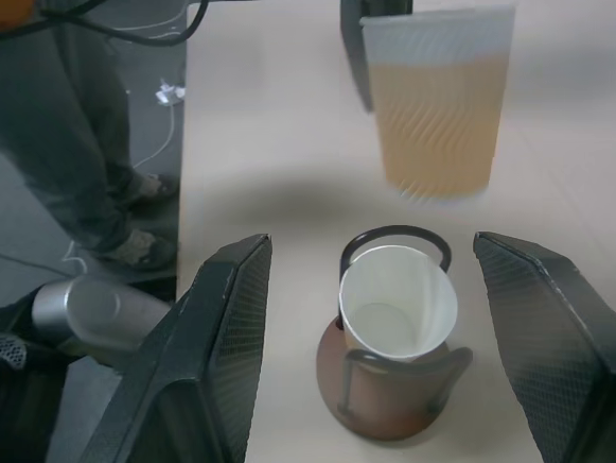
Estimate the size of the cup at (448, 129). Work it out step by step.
Actual span ≈ 8.4 cm
Endpoints: (438, 12), (454, 196)
Span in the image = √((454 − 438)² + (196 − 12)²) = 185 px
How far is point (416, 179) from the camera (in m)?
0.204
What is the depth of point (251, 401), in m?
0.078
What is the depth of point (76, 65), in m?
0.884
